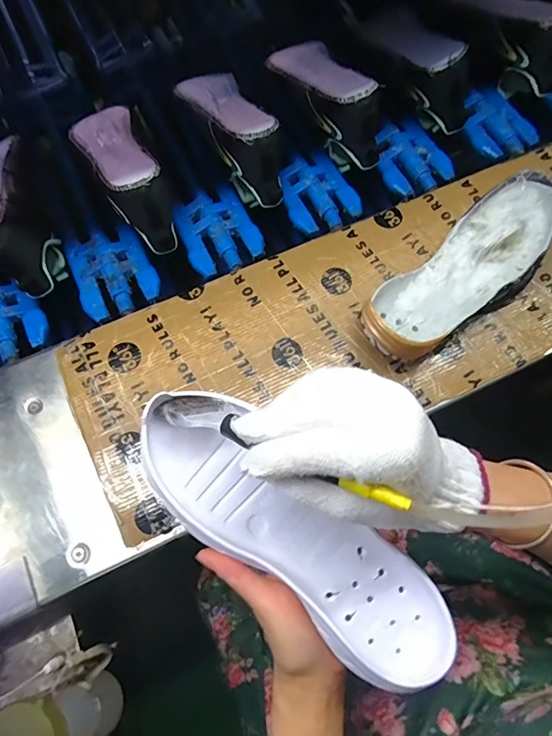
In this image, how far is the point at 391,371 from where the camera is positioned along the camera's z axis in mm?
466

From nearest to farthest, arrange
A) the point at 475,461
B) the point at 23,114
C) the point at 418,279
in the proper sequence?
the point at 475,461
the point at 418,279
the point at 23,114

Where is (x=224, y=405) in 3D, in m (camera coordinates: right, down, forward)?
(-0.035, 0.025, 0.304)

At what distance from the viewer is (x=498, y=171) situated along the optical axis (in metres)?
0.55

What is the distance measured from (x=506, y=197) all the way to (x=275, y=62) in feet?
1.16

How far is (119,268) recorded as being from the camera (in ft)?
1.77

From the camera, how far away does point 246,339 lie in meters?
0.48

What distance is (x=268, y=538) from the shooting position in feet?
1.02

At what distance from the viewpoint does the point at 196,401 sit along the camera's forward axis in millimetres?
301

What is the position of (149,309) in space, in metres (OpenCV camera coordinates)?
(-0.138, -0.064, 0.488)

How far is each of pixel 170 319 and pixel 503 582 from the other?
444mm

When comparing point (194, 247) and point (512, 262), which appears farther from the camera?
point (194, 247)

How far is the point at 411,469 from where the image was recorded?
0.23 metres

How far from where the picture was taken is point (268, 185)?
1.735 feet

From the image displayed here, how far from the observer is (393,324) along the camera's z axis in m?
0.46

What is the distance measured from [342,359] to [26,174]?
1.417ft

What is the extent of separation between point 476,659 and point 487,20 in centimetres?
74.2

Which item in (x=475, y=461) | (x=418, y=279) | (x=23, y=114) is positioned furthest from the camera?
(x=23, y=114)

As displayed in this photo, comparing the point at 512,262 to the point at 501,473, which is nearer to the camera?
the point at 501,473

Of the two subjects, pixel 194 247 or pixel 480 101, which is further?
pixel 480 101

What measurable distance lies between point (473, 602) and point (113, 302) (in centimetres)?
49.8

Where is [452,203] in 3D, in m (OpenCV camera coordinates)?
(0.209, -0.194, 0.530)

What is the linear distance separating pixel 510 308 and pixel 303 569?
35.9 centimetres
